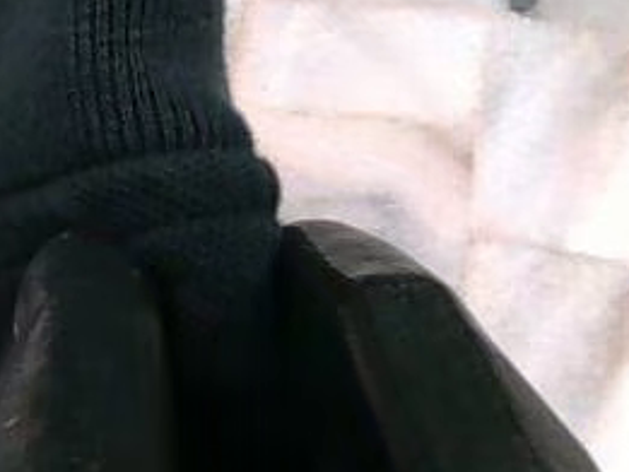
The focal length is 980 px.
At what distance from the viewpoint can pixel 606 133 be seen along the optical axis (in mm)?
1014

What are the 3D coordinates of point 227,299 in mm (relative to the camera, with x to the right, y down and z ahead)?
(-8, 6, 85)

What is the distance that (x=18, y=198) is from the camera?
9.0 centimetres

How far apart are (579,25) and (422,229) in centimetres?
29.3

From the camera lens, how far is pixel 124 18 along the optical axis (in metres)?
0.09

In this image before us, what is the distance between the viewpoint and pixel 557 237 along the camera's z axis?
3.154 feet

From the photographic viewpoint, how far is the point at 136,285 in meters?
0.08

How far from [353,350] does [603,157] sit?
3.195ft

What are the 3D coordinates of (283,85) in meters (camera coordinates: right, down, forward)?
(-0.035, -0.151, 0.997)

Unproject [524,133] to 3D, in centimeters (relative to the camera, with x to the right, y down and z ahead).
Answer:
(19.9, -9.8, 100.3)

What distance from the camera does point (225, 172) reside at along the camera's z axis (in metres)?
0.09

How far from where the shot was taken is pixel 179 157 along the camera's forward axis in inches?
3.42

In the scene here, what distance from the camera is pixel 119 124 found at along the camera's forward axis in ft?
0.28

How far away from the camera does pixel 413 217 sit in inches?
37.43

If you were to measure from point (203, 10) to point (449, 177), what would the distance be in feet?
2.93
